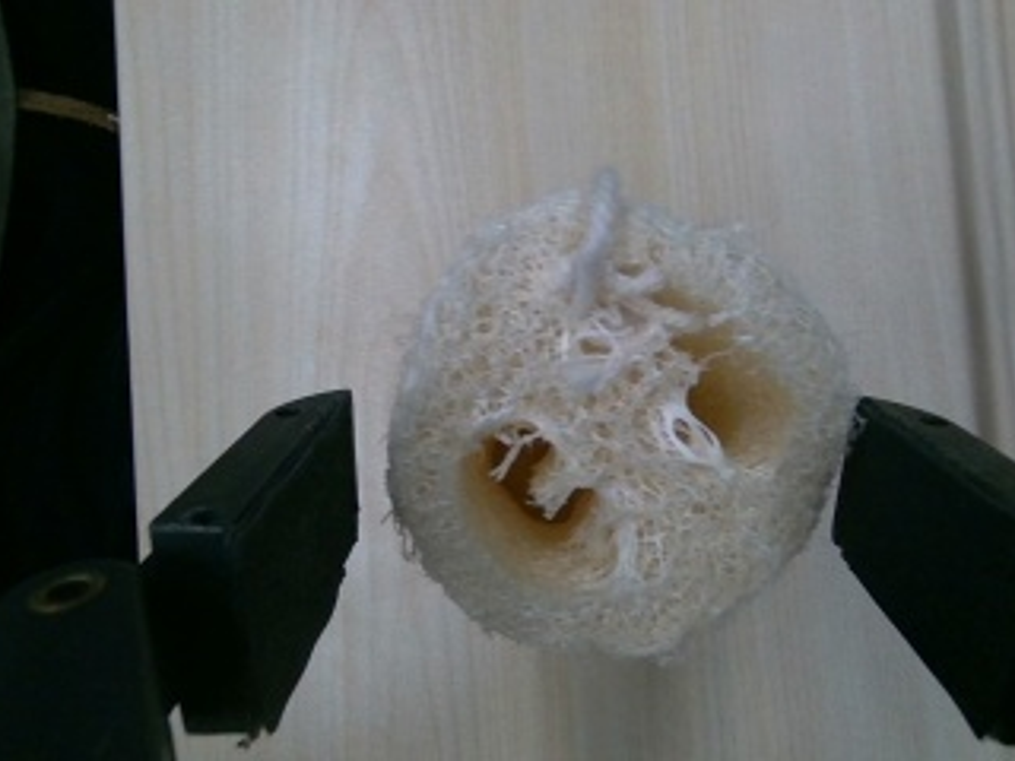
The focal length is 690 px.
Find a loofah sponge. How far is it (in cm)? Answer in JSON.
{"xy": [620, 420], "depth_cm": 8.9}
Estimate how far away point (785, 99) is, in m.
0.166
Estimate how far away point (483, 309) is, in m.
0.086
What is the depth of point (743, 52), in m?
0.168
